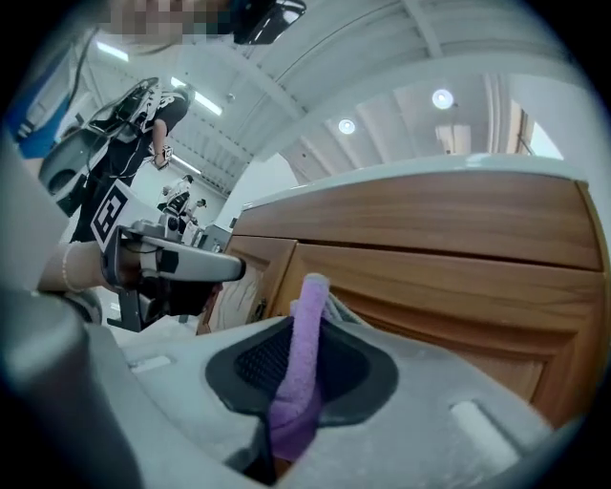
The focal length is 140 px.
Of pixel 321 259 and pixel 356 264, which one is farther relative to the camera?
pixel 321 259

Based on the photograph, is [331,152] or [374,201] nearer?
[374,201]

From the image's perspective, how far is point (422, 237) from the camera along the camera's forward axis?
81 mm

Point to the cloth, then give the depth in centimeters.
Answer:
(302, 354), 7.6 centimeters

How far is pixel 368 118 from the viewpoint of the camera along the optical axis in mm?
3961

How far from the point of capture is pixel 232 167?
3.887 m

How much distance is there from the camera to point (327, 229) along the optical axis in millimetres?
142

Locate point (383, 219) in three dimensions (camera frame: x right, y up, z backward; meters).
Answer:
(0.061, 0.022, -0.106)

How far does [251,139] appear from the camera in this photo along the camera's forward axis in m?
2.652

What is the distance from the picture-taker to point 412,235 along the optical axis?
86mm

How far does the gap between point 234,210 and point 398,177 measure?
3219 mm

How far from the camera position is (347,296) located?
0.105 metres

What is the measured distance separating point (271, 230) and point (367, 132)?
21.833ft

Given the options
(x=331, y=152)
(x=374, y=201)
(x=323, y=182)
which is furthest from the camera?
(x=331, y=152)

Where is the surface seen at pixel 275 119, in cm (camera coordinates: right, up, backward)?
(-56.9, 225.5, -205.7)

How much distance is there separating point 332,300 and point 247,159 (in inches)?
160.15

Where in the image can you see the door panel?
[459, 276]

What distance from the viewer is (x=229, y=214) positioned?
8.924 ft

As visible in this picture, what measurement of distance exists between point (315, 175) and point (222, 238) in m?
7.996
